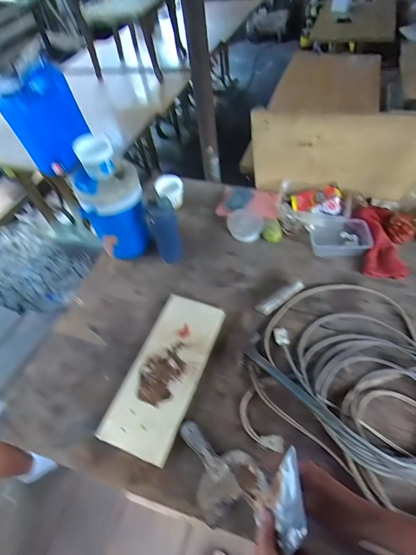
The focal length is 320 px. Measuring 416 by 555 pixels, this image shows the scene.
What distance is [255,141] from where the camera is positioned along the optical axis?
3.420 ft

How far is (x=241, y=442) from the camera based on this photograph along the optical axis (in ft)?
2.260

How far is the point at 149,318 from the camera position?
0.922m

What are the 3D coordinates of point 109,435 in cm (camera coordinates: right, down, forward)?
(-21.5, 34.5, 70.8)

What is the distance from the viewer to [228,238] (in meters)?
1.065

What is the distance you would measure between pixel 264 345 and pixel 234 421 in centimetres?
19.6

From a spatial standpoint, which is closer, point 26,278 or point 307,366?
point 307,366

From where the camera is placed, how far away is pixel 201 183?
1155 mm

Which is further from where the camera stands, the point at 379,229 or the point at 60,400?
the point at 379,229

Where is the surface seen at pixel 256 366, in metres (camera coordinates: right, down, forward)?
(0.115, 0.211, 0.771)

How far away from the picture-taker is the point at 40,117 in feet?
4.884

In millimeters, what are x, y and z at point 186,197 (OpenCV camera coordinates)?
(-77, -284, 1144)

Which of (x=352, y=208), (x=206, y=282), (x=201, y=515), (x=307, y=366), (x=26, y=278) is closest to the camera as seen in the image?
(x=201, y=515)

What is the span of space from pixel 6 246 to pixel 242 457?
2.477 m

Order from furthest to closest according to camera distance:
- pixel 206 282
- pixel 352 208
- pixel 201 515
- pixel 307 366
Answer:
pixel 352 208 > pixel 206 282 > pixel 307 366 > pixel 201 515

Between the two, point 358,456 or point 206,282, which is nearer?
point 358,456

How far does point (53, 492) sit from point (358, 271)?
52.44 inches

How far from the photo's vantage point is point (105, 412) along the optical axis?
29.49 inches

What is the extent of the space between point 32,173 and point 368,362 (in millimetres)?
2400

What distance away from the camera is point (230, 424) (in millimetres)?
714

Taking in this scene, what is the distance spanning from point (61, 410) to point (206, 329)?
0.399 meters

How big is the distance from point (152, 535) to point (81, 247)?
1.927 metres

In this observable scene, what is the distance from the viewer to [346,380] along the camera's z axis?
2.488 feet
